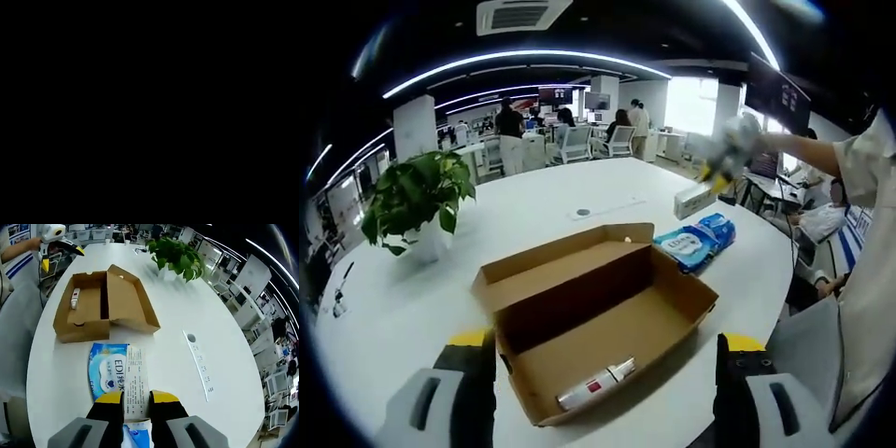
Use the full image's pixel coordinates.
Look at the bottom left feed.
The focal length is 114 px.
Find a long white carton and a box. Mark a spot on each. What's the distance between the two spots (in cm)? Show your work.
Long white carton: pixel (136, 379), depth ≈ 12.4 cm
Box: pixel (101, 304), depth ≈ 40.8 cm
Gap in the image plane ≈ 23.2 cm
Depth gap = 40.8 - 12.4 = 28.4 cm
Total distance = √(gap in the image plane² + depth gap²) = √(23.2² + 28.4²) = 36.7 cm
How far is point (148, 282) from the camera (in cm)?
56.5
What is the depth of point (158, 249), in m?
0.450
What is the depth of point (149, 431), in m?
0.219
